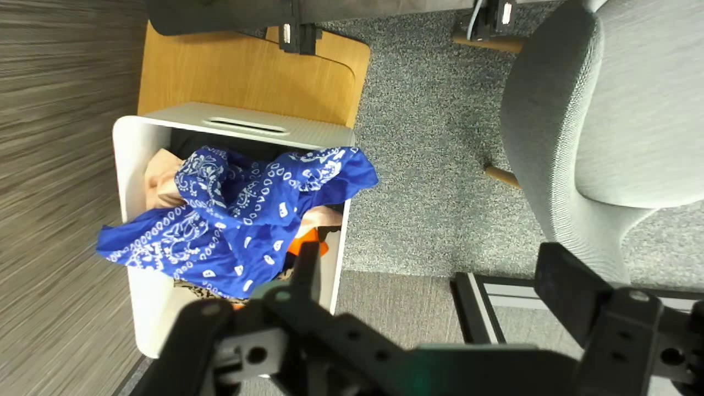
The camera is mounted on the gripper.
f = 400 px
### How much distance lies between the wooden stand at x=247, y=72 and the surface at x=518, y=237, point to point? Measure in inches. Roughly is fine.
45 in

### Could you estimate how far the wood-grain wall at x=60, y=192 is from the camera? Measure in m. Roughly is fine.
0.68 m

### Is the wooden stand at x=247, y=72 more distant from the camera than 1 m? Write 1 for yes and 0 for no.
0

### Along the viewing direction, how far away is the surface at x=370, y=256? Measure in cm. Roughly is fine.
149 cm

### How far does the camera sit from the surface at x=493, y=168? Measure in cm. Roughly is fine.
127 cm

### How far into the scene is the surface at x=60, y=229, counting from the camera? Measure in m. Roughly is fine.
0.70 m

